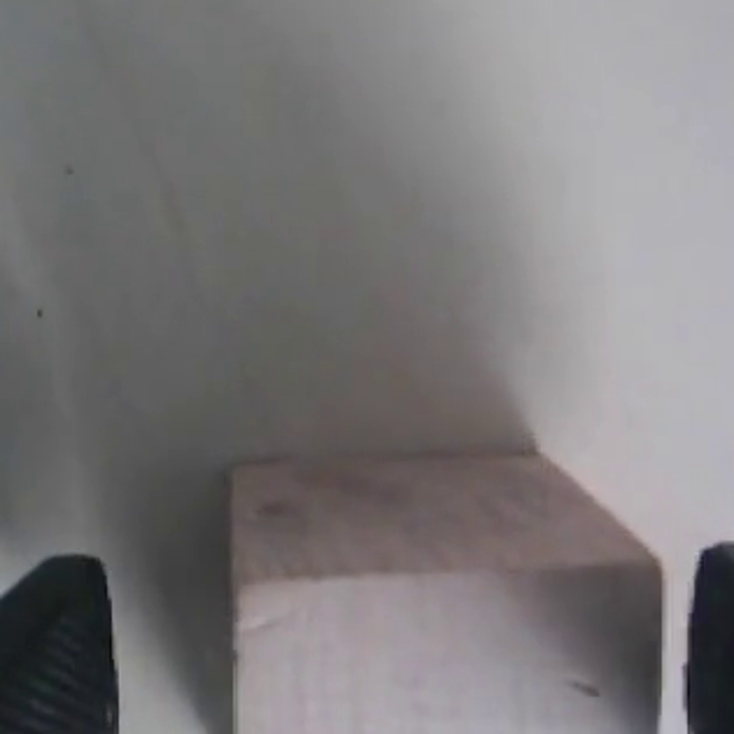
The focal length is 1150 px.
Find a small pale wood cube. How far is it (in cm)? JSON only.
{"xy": [450, 616], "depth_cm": 10.0}
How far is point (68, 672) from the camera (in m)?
0.102
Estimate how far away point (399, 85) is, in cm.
13.1
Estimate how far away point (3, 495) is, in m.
0.132
